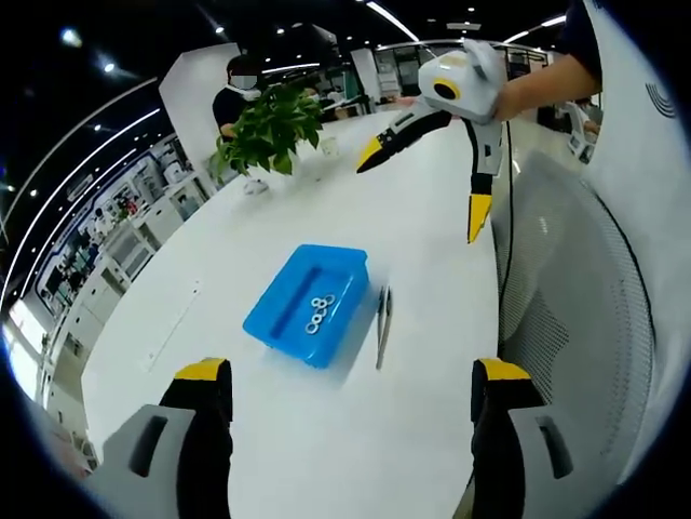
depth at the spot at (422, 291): 304 mm
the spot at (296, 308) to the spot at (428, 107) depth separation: 137 mm
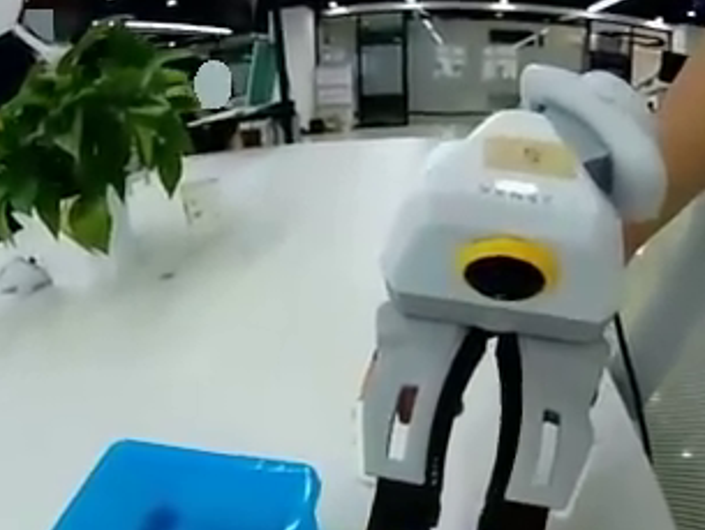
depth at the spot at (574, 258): 119 mm
